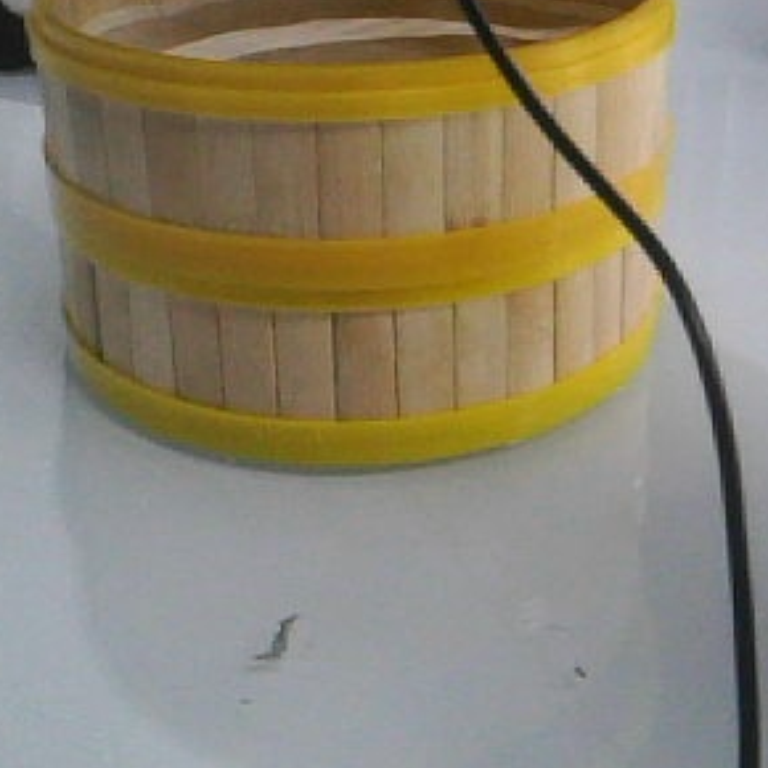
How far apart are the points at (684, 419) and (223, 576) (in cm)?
16.1
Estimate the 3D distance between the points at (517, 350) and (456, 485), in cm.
4.5
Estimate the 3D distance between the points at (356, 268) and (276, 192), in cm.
3.2
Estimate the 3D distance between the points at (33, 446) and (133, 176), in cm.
10.2
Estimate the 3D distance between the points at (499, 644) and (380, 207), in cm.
12.2
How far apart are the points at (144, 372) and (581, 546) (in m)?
0.15
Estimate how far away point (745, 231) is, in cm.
56.4
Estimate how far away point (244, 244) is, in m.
0.37
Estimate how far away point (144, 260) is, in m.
0.39
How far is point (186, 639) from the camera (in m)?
0.34
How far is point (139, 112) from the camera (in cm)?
37.0
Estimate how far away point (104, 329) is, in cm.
42.1
